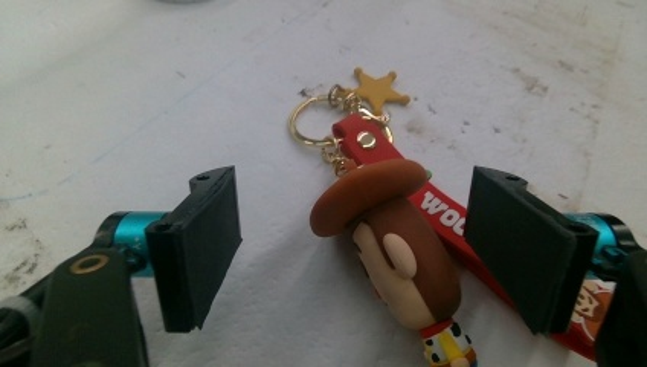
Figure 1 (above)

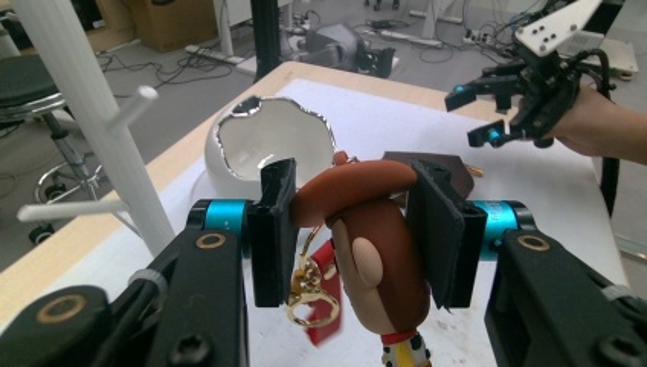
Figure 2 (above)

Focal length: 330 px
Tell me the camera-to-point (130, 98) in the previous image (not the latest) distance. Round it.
Approximately 0.14 metres.
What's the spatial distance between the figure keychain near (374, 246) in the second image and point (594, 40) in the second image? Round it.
Approximately 3.00 metres.
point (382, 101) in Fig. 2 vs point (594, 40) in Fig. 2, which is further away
Point (594, 40) in Fig. 2.
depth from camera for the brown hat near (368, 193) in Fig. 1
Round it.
Approximately 0.09 metres.
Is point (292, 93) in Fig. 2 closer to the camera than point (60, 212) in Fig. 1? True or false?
False.
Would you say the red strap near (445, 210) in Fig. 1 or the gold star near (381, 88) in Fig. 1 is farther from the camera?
The gold star.
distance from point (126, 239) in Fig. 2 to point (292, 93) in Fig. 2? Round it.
Approximately 0.37 metres.
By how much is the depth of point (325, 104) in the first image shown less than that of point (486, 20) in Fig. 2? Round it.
2.65 metres.
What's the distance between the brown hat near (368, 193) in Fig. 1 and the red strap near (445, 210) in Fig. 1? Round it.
Approximately 0.04 metres.
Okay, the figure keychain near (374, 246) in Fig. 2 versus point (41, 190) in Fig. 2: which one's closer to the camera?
The figure keychain near (374, 246) in Fig. 2.
